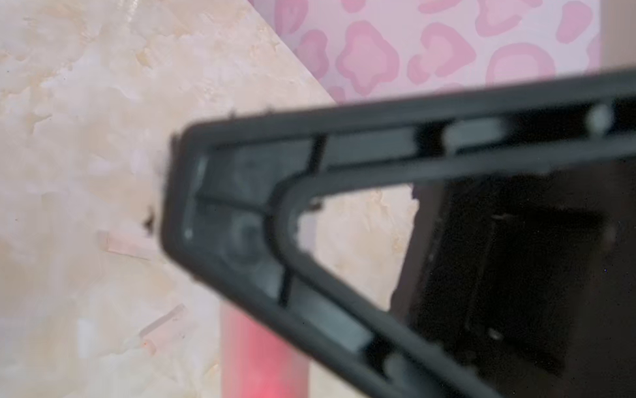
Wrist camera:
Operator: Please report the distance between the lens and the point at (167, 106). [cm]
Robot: 41 cm.
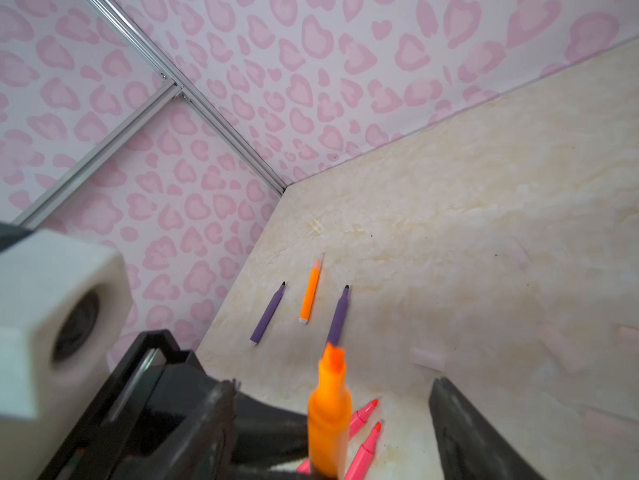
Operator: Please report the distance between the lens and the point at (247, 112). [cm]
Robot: 76 cm.
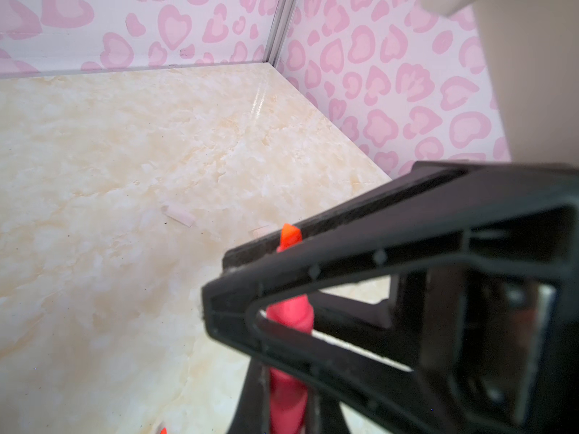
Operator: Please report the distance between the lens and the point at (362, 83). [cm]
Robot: 61 cm.
